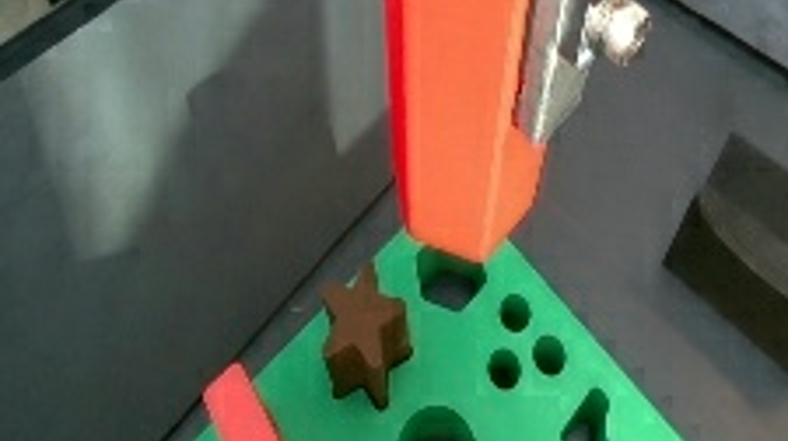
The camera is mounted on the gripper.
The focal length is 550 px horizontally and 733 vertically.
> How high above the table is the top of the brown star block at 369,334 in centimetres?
It reaches 10.0 cm.
